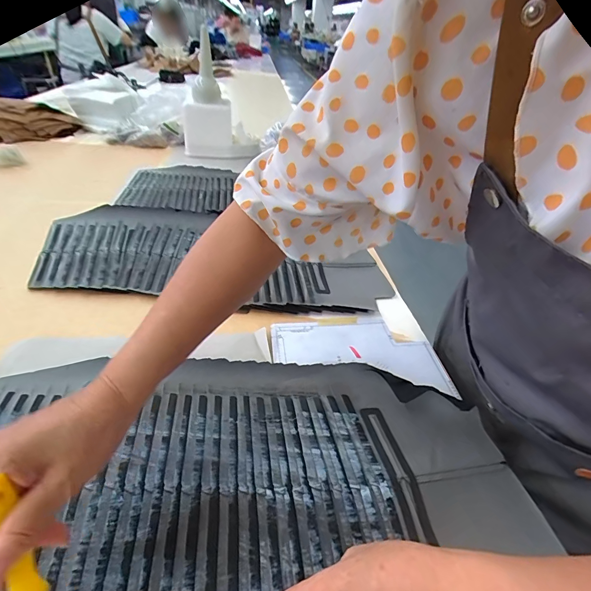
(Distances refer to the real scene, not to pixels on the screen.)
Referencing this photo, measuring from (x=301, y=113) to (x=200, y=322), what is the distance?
19.9 cm

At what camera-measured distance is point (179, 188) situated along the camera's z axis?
35.65 inches

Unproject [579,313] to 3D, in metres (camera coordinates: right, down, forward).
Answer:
(0.161, 0.010, 0.196)

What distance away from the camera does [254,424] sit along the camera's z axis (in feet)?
1.338

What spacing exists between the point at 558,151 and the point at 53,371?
55.0cm

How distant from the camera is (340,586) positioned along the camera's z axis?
0.227 metres

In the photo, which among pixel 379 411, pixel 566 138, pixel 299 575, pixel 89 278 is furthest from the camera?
pixel 89 278

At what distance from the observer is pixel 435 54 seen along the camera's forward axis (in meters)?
0.209

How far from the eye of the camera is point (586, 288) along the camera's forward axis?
0.182 metres

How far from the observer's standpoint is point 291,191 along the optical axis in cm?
31.1

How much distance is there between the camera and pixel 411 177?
0.242 m

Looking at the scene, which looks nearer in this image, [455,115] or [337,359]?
[455,115]

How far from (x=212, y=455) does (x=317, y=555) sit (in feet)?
0.454

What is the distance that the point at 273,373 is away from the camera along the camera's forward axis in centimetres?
46.6

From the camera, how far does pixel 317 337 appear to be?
541mm

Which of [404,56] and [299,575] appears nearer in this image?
[404,56]

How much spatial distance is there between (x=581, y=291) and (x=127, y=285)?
1.956ft

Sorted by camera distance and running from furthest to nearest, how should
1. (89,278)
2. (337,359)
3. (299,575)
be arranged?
(89,278) → (337,359) → (299,575)

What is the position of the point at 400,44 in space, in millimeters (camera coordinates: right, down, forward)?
(60, -144, 199)

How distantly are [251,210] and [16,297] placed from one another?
0.457 meters

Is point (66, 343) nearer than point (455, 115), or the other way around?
point (455, 115)

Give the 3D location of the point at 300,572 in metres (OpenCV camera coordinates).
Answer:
(0.004, 0.241, 0.301)

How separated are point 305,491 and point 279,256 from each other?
239mm
